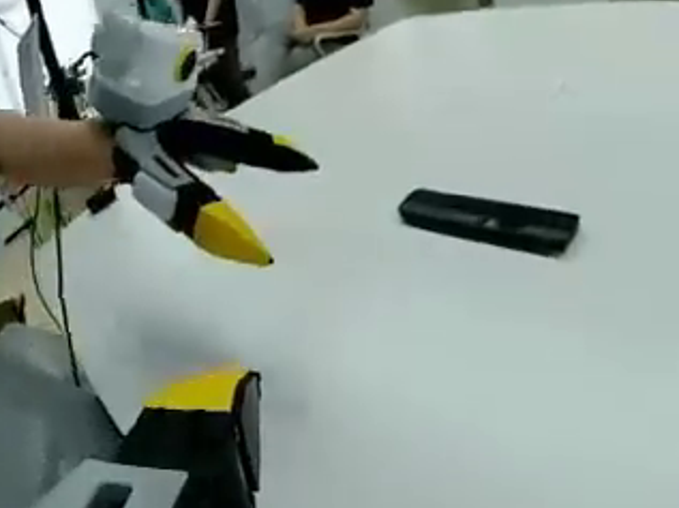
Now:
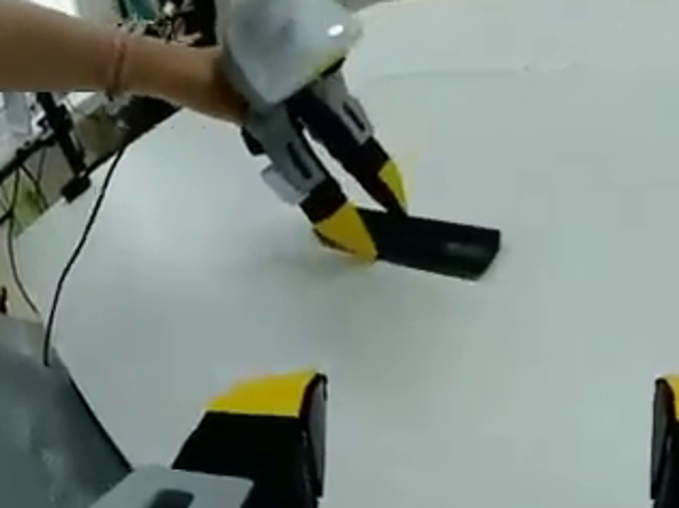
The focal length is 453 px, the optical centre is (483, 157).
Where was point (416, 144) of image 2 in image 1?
[450, 161]
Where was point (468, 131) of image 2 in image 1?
[503, 149]
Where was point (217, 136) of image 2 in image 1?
hidden
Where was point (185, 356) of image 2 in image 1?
hidden
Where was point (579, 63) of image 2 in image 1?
[610, 79]
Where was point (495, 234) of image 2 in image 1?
moved
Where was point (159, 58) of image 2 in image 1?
moved
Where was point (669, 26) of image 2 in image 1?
out of view
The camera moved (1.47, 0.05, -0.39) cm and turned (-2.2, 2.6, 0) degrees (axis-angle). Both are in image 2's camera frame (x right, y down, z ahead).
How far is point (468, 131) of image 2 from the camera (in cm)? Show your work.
In image 1: (503, 149)
Lens distortion: small
With the camera's turn undone = (503, 149) rotated by (2.2, -2.6, 0) degrees = (482, 132)
Shift in x = 482 - 468 = 14 px
Pixels from centre = 482 - 483 = -1 px
Depth = (focal length * move right - pixels from centre * move ahead) / shift = (453 * 1.47 - (-1) * (-0.39)) / 14 = (665.91 - 0.39) / 14 = 665.52 / 14 = 47.5 cm
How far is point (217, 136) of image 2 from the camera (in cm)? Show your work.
In image 1: hidden, so can't triangulate
Estimated depth: about 59.1 cm
